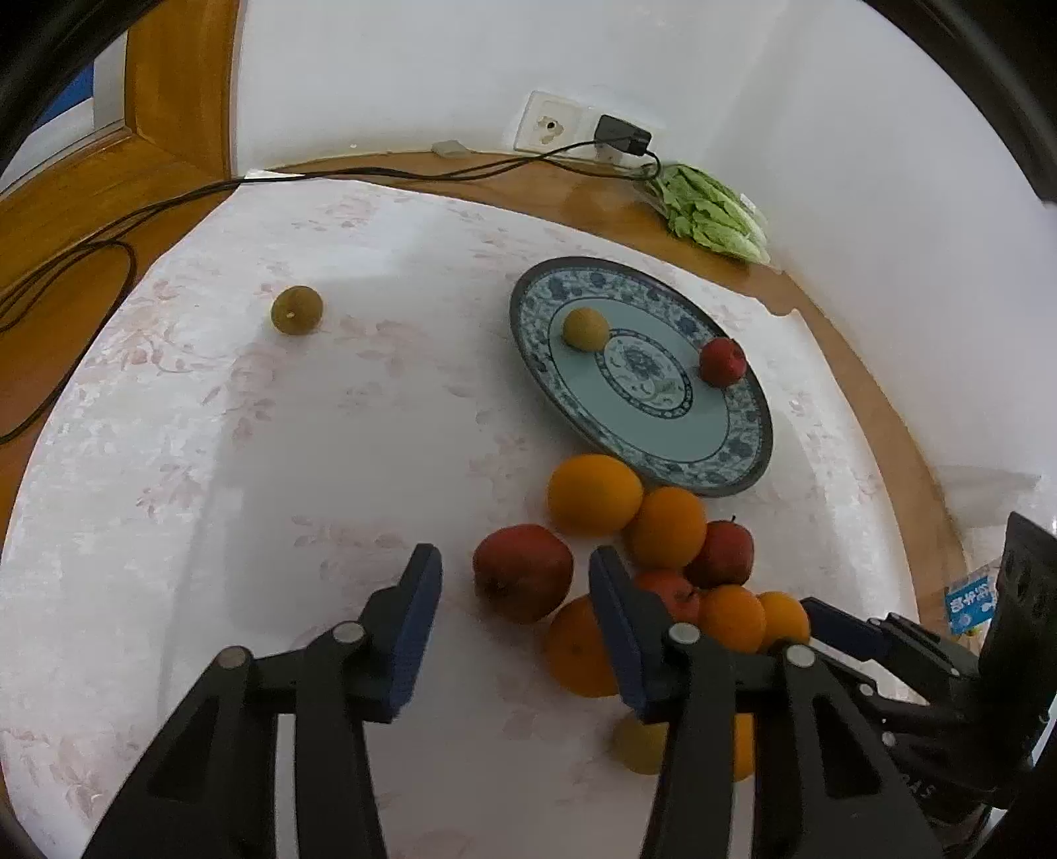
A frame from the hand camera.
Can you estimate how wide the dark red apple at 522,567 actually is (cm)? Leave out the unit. 3.1
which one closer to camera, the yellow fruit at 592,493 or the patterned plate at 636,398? yellow fruit
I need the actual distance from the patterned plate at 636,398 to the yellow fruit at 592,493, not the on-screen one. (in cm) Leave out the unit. 8.8
